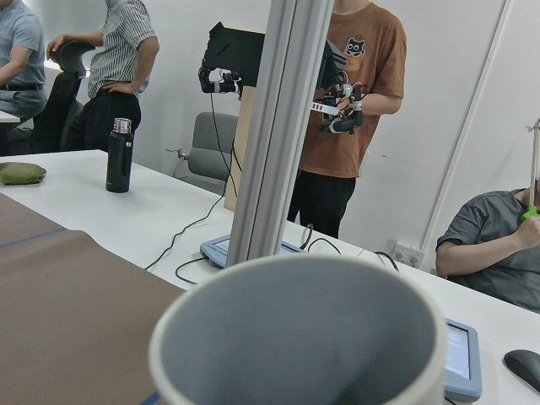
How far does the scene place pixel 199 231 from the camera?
1073 millimetres

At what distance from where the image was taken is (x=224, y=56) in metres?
1.183

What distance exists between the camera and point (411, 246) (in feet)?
7.558

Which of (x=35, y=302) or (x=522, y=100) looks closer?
(x=35, y=302)

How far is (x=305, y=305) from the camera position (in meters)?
0.152

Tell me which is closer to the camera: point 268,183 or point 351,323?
point 351,323

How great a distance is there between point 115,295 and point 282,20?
429mm

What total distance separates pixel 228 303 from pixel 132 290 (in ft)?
1.609

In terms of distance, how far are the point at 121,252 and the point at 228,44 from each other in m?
0.686

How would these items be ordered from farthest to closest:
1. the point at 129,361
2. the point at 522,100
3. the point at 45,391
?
the point at 522,100
the point at 129,361
the point at 45,391

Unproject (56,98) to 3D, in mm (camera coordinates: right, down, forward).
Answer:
(-1238, -593, 2243)

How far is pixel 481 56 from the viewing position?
196.8 cm

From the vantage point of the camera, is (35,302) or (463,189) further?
(463,189)

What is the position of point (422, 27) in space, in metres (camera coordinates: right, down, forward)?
(0.796, -0.916, 2.052)

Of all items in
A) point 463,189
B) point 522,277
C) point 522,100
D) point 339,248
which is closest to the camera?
point 339,248

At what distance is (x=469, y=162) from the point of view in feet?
6.876

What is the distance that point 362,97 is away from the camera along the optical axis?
1476 mm

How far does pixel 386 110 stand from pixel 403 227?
1.036 m

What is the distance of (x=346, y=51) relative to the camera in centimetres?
145.0

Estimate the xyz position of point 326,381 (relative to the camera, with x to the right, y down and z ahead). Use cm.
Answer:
(2.2, 7.1, 15.4)

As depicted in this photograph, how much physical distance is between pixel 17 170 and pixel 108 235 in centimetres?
44.2

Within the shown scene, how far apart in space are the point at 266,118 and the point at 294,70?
2.43 inches

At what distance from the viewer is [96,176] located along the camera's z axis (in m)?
1.340
